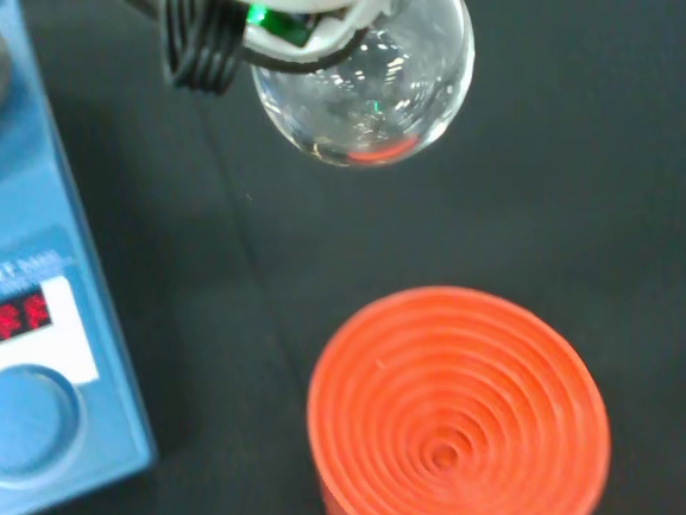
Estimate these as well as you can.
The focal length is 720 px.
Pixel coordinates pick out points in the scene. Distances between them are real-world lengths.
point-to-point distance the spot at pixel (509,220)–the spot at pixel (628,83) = 10.7 cm
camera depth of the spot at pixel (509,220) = 35.2 cm
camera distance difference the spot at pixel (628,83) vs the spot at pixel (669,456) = 7.9 cm
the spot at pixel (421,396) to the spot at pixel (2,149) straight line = 19.9 cm
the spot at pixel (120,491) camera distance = 29.6 cm
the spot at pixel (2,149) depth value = 30.4 cm
